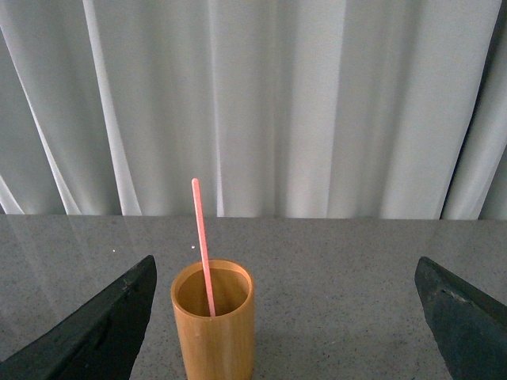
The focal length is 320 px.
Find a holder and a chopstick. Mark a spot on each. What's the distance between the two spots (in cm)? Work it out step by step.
Holder: at (215, 322), depth: about 27.8 cm
Chopstick: at (203, 241), depth: about 32.8 cm
Difference across the image: about 6.8 cm
Depth difference = 32.8 - 27.8 = 5.0 cm
Distance = sqrt(difference across the image^2 + depth difference^2) = sqrt(6.8^2 + 5.0^2) = 8.4 cm
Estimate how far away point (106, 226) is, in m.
0.627
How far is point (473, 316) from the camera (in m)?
0.076
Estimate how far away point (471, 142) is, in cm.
56.0
